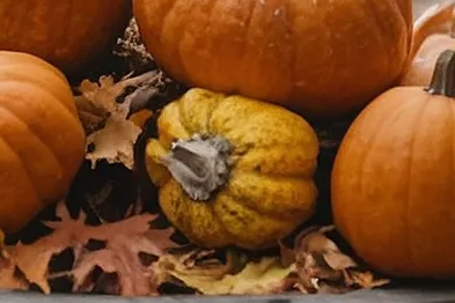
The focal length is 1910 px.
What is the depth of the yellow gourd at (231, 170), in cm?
226.4
